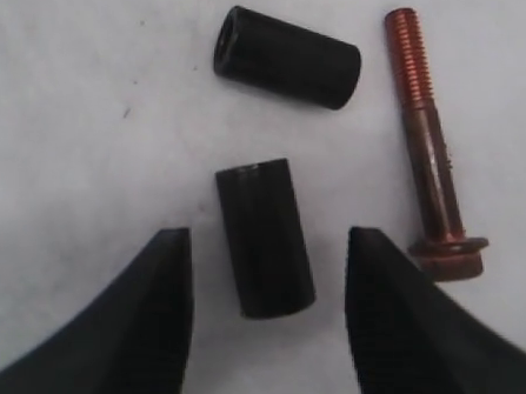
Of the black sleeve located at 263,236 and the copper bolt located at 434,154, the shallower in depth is the black sleeve.
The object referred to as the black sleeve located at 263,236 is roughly three centimetres long.
